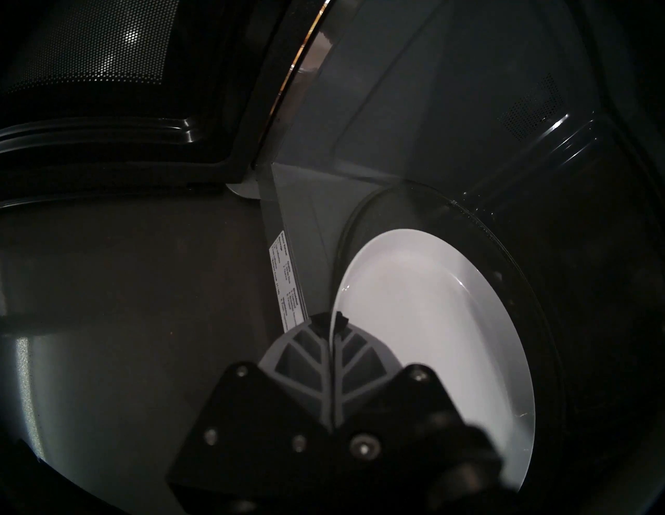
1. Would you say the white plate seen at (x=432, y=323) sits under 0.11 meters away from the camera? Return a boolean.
False
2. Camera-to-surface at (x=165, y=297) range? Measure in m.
0.15 meters.
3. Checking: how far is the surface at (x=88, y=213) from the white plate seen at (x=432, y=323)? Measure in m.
0.25 meters.
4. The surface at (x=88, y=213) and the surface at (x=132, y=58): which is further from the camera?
The surface at (x=88, y=213).
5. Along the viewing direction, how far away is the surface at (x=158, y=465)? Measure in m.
0.10 meters.
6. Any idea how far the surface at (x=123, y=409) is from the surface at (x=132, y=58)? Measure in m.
0.18 meters.
